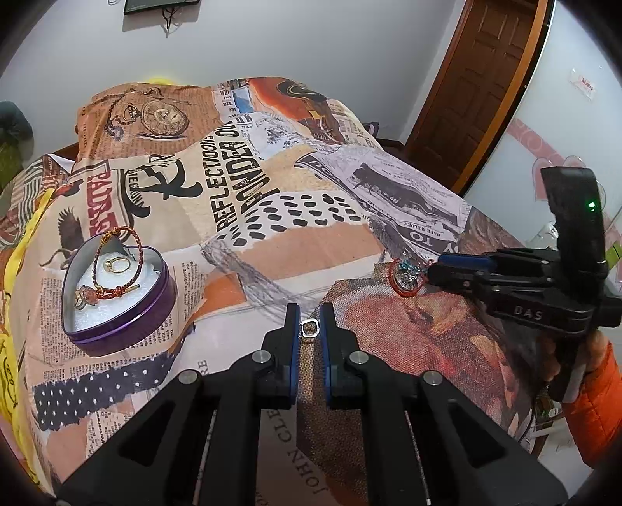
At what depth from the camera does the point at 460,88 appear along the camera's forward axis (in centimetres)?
129.4

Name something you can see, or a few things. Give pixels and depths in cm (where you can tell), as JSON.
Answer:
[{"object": "purple heart-shaped tin", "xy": [117, 296], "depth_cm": 13.0}, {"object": "red cord bracelet", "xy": [117, 269]}, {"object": "bedspread", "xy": [272, 218], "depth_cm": 19.0}, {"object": "small silver ring", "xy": [310, 328]}, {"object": "wooden door", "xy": [486, 86]}]

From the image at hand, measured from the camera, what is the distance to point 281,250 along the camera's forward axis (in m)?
0.172

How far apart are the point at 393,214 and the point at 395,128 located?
2.113 metres

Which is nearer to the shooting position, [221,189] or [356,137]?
[221,189]

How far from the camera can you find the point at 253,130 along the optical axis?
367 mm

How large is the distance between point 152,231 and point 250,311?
0.147m

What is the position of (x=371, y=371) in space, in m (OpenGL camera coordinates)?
(0.020, -0.040, -0.071)

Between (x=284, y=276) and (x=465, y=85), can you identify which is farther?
(x=465, y=85)

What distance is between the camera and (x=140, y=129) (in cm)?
36.4

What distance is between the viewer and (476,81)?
1.144 metres

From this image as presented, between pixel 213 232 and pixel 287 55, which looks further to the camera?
pixel 287 55

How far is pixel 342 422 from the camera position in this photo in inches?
3.56

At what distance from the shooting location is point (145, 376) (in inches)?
4.62

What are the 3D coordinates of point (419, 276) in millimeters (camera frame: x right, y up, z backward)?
(90, -21, -185)

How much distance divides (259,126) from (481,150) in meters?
1.116

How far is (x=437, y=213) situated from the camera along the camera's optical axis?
30.6 centimetres

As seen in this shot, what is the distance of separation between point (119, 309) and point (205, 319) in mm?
68
